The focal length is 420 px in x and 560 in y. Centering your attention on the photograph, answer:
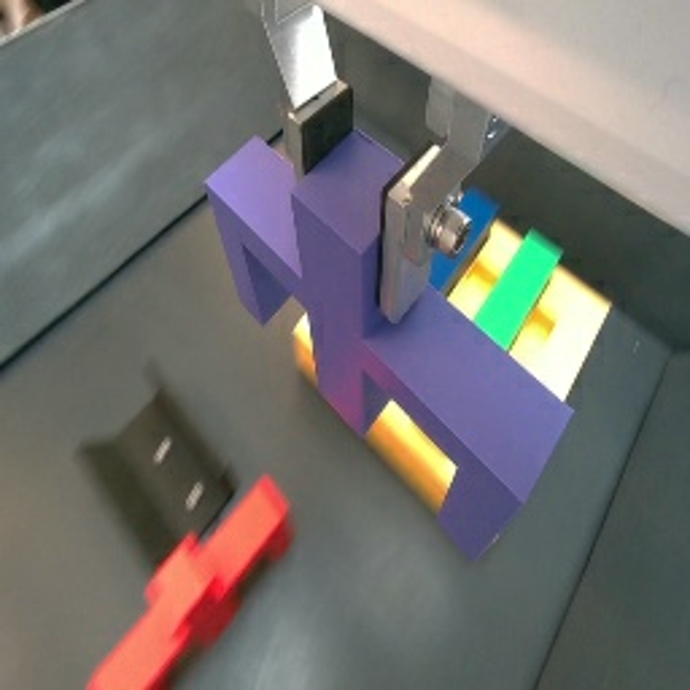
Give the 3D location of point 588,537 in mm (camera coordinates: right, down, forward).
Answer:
(235, 135, 389)

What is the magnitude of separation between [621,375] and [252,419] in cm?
40.3

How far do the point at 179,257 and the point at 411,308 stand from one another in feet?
1.42

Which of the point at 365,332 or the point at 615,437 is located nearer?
the point at 365,332

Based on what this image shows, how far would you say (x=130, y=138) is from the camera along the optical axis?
0.52m

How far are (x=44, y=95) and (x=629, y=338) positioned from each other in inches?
27.35

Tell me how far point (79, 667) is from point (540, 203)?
1.919 ft

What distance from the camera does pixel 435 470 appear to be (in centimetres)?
36.0

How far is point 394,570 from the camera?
0.38 m

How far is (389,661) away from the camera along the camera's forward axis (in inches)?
13.65

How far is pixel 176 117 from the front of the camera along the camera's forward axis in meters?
0.54

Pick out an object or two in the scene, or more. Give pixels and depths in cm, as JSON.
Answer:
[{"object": "board", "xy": [580, 335], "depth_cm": 41.6}]

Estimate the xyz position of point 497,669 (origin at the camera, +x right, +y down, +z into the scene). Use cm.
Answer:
(13.2, 20.2, 34.5)

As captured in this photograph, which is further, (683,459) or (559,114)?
(683,459)

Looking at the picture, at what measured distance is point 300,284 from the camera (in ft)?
0.55

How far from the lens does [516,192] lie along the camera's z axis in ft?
1.71

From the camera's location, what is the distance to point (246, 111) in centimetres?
58.9

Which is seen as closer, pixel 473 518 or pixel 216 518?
pixel 473 518
